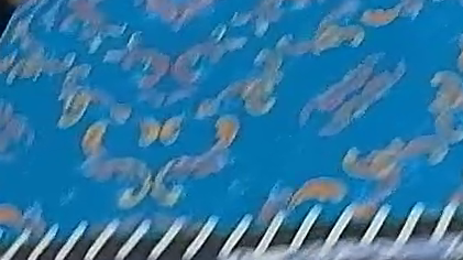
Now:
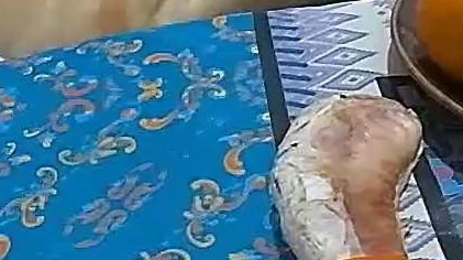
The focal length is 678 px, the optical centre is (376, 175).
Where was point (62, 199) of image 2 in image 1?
[291, 86]
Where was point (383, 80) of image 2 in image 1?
out of view
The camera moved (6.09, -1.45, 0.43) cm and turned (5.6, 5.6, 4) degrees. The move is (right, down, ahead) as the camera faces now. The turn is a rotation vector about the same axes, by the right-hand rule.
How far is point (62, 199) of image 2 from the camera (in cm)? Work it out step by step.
In image 1: (291, 86)
Lens distortion: too large to triangulate
Depth ≈ 22.9 cm
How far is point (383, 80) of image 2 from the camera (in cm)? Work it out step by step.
In image 1: out of view, so can't triangulate
Depth ≈ 28.5 cm
